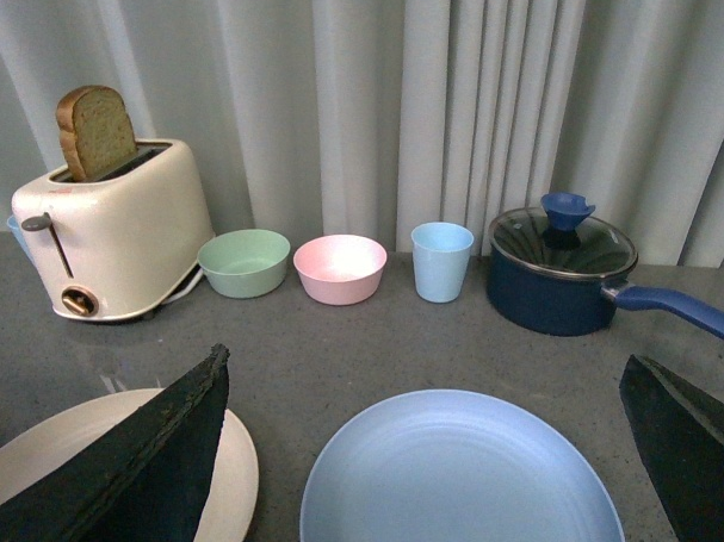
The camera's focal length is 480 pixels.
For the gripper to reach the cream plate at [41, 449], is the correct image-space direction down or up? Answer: down
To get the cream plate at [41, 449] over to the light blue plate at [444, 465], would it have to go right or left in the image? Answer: right
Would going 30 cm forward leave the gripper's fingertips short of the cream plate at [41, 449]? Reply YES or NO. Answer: NO.
